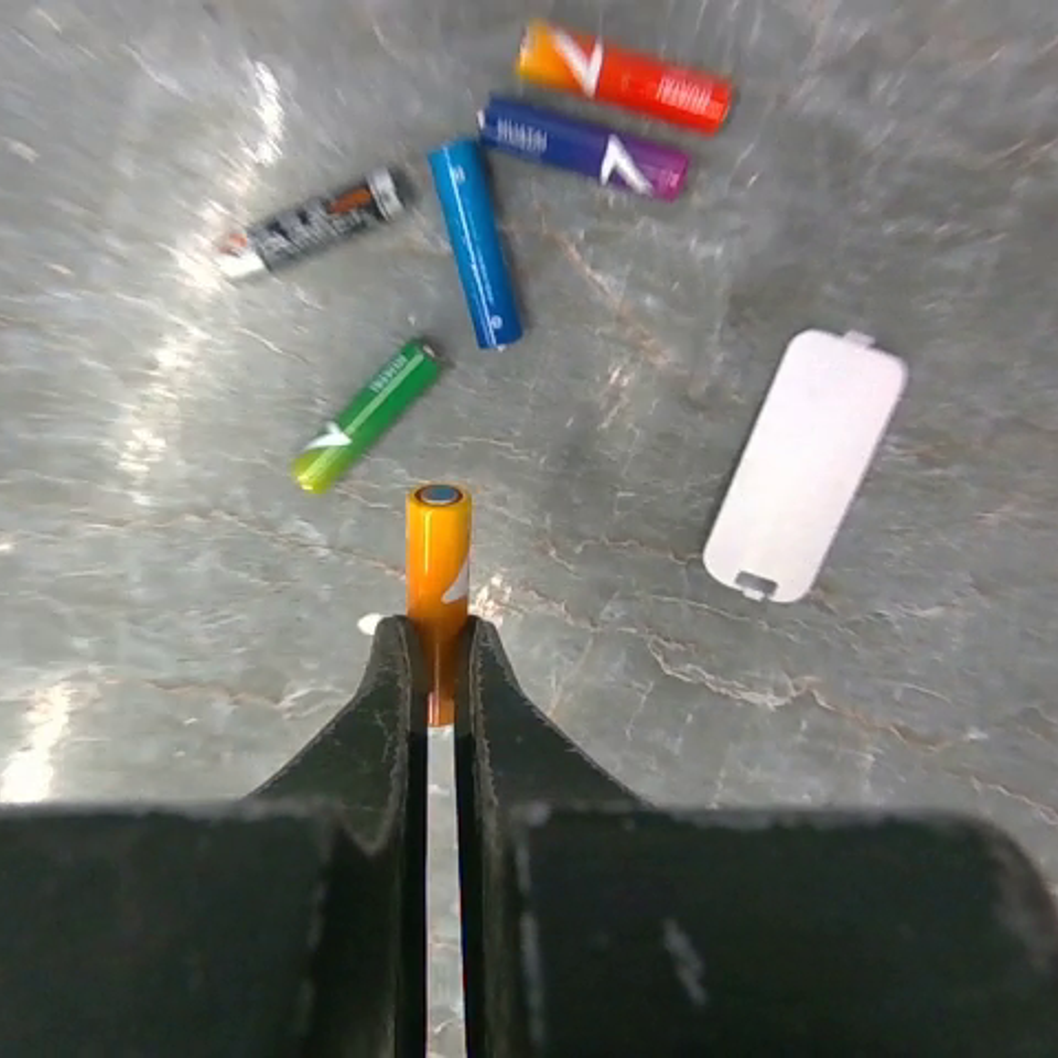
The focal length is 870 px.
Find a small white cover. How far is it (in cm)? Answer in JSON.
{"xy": [838, 386], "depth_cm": 19.1}
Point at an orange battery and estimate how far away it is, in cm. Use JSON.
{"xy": [563, 60], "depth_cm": 16.8}
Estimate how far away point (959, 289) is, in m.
0.186
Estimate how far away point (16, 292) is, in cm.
20.1
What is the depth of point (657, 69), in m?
0.168
